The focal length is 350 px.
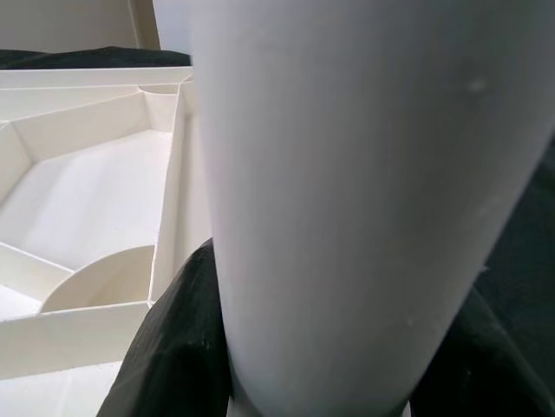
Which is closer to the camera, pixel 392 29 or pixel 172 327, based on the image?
pixel 392 29

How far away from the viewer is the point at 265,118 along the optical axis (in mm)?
44

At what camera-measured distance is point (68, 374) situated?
130 millimetres

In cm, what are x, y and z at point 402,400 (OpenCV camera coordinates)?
(2.2, 3.5, 6.1)

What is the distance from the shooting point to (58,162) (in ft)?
0.932

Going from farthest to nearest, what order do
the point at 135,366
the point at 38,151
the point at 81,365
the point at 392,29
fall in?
the point at 38,151 → the point at 81,365 → the point at 135,366 → the point at 392,29

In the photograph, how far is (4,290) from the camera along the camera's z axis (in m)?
0.181

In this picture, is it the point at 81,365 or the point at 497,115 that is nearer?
the point at 497,115

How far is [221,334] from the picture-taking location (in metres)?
0.060

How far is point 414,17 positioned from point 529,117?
0.020 metres

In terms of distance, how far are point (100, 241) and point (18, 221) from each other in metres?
0.066

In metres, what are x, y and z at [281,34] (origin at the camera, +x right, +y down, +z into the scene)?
(0.000, -0.019, 0.039)

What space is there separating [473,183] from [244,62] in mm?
33

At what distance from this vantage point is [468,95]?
0.039 meters

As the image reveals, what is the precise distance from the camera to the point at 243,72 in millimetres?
43

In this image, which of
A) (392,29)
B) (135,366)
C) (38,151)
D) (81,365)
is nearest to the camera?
(392,29)

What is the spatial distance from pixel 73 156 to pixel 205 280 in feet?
0.916

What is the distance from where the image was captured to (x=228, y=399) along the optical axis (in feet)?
0.213

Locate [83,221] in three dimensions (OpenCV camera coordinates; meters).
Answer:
(-0.128, 0.012, 0.231)

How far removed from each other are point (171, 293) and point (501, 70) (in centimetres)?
6.1

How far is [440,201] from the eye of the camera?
4.6 centimetres
